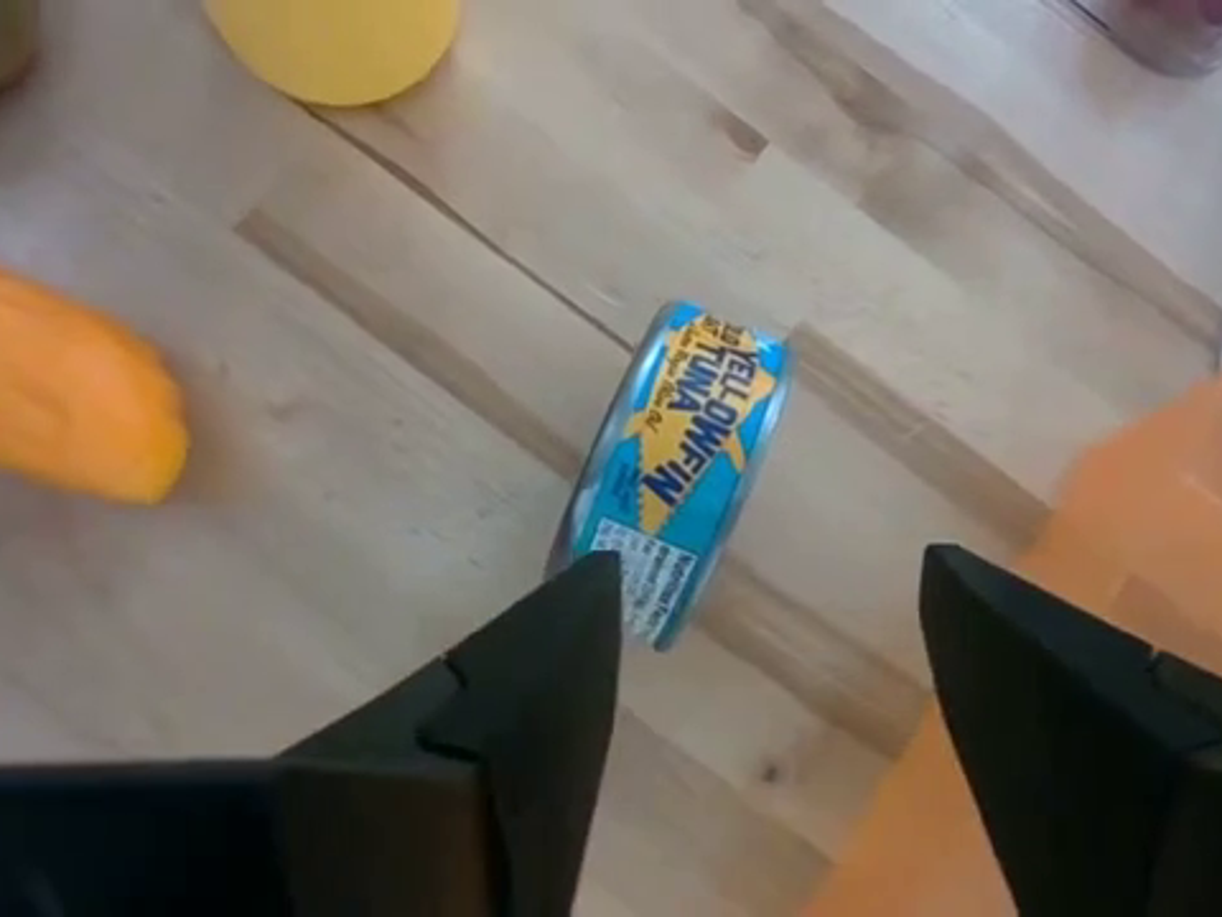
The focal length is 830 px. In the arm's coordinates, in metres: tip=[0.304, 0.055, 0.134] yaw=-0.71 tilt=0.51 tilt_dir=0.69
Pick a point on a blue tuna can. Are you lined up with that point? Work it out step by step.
Blue tuna can: pixel (675, 472)
Where the gripper would land: (702, 579)
Gap right in the picture ≈ -0.013 m
Gap up in the picture ≈ 0.023 m
Picture right, in the arm's axes = (cos(yaw), sin(yaw)) = (cos(-0.71), sin(-0.71)) = (0.758, -0.652)
Picture up, in the arm's axes = (-sin(yaw), cos(yaw)) = (0.652, 0.758)
Move = gap right × picture right + gap up × picture up = -0.013 × (0.758, -0.652) + 0.023 × (0.652, 0.758) = (0.005, 0.026) m
Target = tip + move = (0.304, 0.055) + (0.005, 0.026) = (0.309, 0.081) m
Length of the move = √(0.005² + 0.026²) = 0.026 m
Lined up (within 0.02 m)? 0.026 ≥ 0.02, so no
